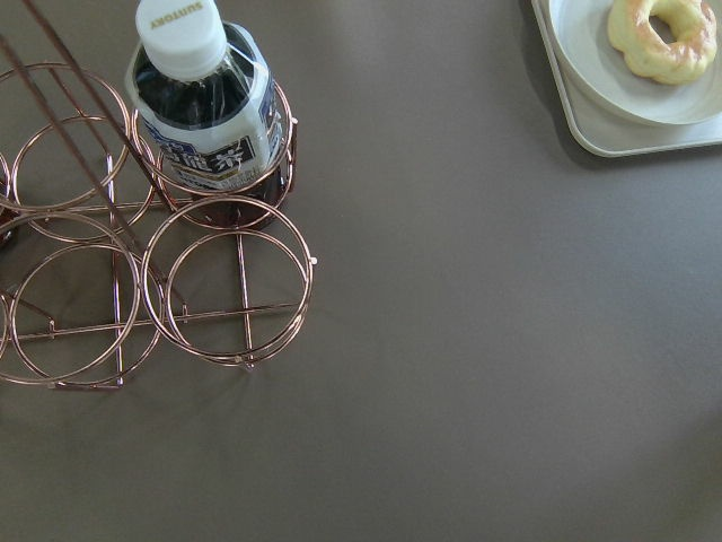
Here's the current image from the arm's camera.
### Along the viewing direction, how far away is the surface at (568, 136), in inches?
17.9 in.

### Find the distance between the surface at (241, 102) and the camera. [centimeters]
22.3 cm.

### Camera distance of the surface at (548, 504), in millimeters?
379 mm.

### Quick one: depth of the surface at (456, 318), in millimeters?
403 mm.

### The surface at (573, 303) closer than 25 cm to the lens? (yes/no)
No.

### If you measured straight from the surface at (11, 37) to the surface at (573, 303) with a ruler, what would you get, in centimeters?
48.8 cm.

